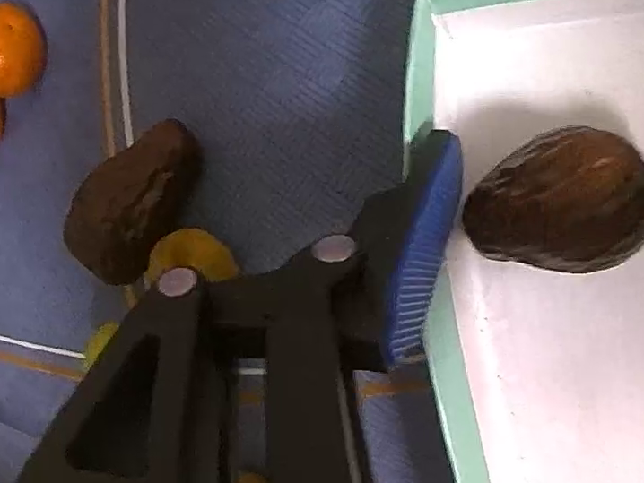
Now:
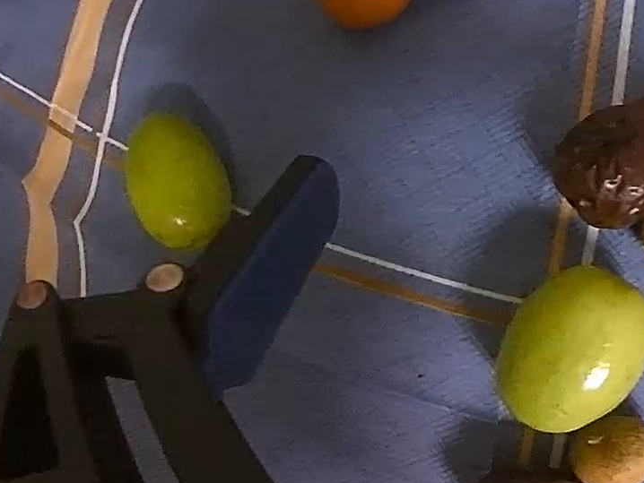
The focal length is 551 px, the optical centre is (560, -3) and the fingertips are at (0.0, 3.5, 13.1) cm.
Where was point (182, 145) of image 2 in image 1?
out of view
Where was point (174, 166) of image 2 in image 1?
out of view
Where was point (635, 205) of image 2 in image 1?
[105, 262]
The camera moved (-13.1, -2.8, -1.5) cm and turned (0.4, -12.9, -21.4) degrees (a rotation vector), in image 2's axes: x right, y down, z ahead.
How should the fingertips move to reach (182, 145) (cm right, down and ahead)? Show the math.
Match in image 1: out of view, so can't triangulate
Estimated depth ≈ 14.3 cm
Right of the camera ≈ -12.2 cm
Down from the camera ≈ 4.8 cm
Offset = (right, down, depth) − fingertips = (-12.2, 4.8, 14.3) − (0.0, 3.5, 13.1) = (-12.2, 1.3, 1.2) cm
Would closing now pinch that exact spot? no
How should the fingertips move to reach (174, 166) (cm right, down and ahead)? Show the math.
Match in image 1: out of view, so can't triangulate
Estimated depth ≈ 13.7 cm
Right of the camera ≈ -12.2 cm
Down from the camera ≈ 5.3 cm
Offset = (right, down, depth) − fingertips = (-12.2, 5.3, 13.7) − (0.0, 3.5, 13.1) = (-12.2, 1.8, 0.6) cm
Would closing now pinch that exact spot? no
